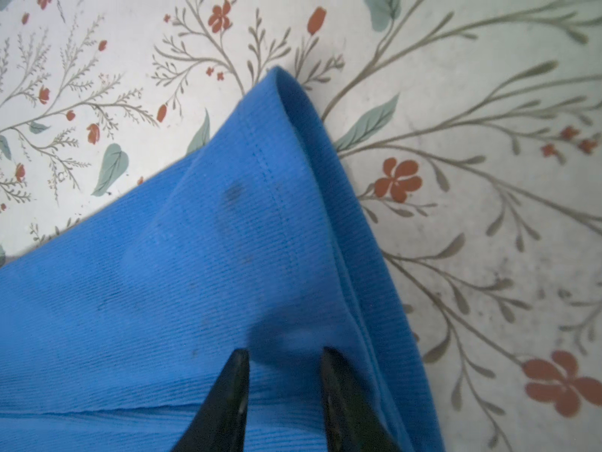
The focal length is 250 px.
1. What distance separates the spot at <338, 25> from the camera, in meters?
0.098
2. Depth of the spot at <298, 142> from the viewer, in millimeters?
91
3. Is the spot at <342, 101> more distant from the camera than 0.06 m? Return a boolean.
true
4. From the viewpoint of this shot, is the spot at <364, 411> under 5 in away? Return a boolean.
true
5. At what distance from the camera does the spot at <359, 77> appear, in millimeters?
96
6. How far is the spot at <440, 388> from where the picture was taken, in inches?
3.6
